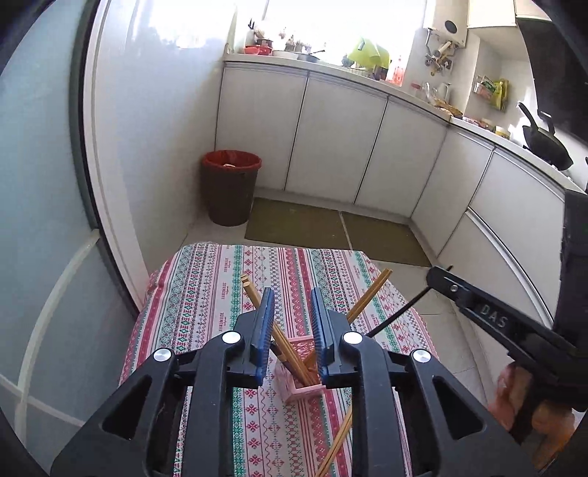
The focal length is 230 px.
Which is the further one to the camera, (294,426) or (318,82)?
(318,82)

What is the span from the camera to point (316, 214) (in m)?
1.256

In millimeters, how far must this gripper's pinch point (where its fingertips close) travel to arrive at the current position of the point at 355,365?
66

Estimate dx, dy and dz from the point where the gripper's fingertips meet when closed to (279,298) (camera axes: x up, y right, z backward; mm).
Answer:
(-85, -30, -320)

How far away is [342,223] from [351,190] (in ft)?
0.632

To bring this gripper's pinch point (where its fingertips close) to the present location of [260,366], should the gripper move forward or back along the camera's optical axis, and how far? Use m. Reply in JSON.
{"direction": "back", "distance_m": 0.060}

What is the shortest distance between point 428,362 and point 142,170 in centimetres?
64.5

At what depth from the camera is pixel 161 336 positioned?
12.78 inches

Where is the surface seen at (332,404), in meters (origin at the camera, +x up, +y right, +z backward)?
(-0.268, 0.063, -0.294)

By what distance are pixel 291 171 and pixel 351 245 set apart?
19.32 inches

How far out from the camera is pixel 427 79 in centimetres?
116.2

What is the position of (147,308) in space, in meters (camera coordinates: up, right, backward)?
(-0.133, -0.282, -0.356)

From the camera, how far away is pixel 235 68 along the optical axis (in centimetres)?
80.9

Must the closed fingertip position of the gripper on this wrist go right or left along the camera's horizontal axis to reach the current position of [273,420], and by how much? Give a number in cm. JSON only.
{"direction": "left", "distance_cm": 3.1}

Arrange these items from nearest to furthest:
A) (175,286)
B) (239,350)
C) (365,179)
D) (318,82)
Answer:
(239,350), (175,286), (318,82), (365,179)

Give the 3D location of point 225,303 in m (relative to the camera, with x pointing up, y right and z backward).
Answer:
(-0.124, -0.134, -0.416)

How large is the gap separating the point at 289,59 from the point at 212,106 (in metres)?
0.412

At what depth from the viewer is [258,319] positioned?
0.093m

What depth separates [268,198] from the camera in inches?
49.88

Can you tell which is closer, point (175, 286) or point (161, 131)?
point (175, 286)

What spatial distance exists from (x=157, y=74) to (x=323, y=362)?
662mm

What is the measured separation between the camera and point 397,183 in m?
1.178

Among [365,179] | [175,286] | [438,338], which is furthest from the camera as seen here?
[365,179]

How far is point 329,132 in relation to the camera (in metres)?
1.016

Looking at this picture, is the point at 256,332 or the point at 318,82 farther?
the point at 318,82

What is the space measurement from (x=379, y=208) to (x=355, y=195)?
185 millimetres

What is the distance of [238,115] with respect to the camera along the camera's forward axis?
0.961 m
